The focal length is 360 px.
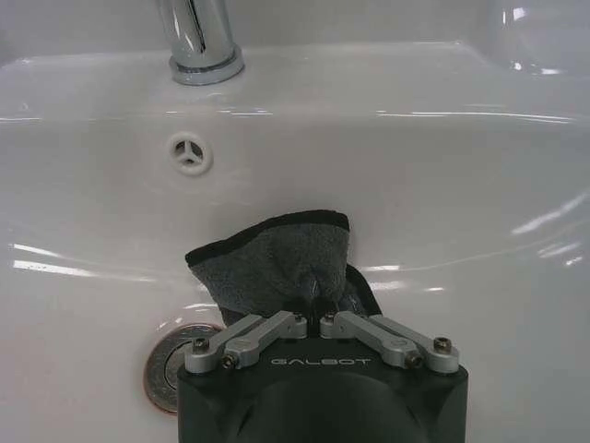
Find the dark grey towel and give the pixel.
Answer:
[277,263]

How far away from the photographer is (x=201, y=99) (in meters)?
0.234

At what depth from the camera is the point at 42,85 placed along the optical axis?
10.53 inches

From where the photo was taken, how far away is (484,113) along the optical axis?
0.199 meters

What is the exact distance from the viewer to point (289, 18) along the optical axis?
256 mm

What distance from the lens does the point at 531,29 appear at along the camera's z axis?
0.737 feet

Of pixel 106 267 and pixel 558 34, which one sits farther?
pixel 106 267

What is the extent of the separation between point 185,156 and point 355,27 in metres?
0.152

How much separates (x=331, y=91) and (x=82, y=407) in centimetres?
26.3

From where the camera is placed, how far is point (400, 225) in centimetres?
24.4

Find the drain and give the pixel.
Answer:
(167, 370)

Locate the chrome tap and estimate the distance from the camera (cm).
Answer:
(198,38), 23.1 cm

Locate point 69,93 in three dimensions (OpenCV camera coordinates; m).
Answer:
(-0.159, -0.094, 0.257)

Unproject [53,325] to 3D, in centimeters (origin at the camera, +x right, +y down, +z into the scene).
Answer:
(-18.1, 7.8, 27.3)

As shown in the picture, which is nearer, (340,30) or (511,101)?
(511,101)

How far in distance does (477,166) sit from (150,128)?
8.08 inches

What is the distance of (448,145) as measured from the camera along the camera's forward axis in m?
0.208

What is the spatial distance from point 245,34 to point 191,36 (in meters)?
0.046

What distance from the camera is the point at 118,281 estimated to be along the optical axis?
0.289m
